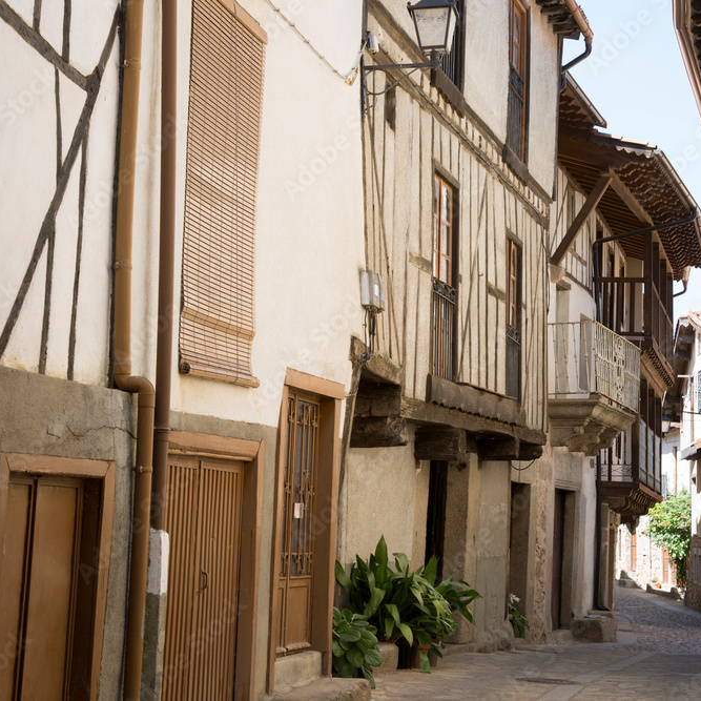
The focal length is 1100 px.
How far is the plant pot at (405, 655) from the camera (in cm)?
991.4
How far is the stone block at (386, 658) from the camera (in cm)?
953.1
